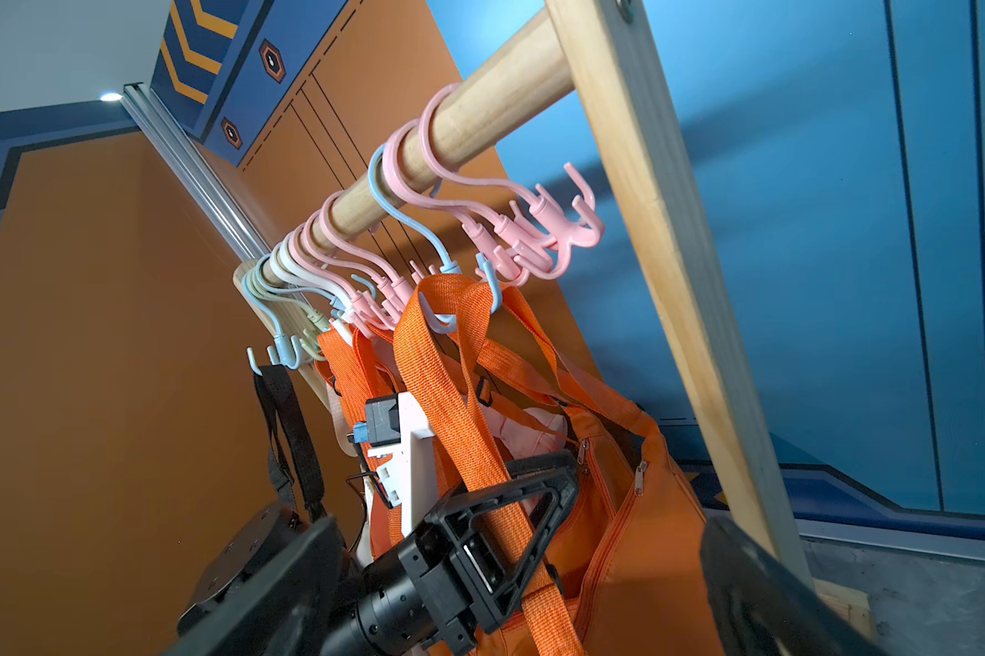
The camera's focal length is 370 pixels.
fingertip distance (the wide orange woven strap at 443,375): 15.7 centimetres
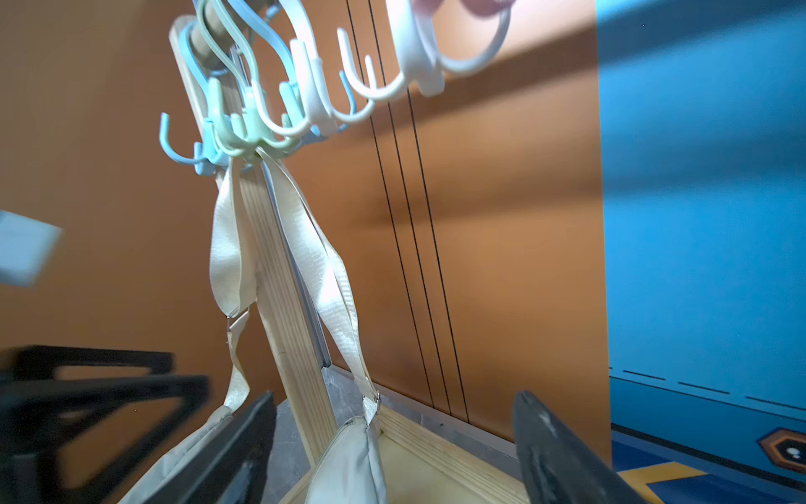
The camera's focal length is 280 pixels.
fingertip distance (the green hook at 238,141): 23.9 centimetres
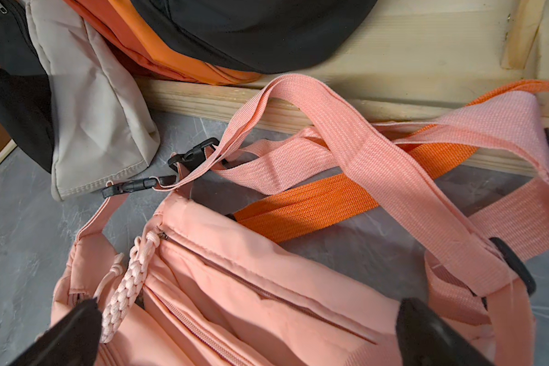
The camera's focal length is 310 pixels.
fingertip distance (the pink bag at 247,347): 12.0 centimetres
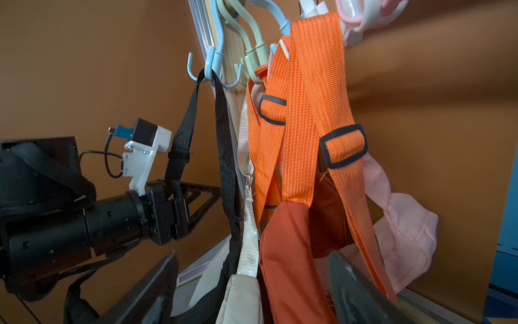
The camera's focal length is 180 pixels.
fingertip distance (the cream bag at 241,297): 21.3 centimetres
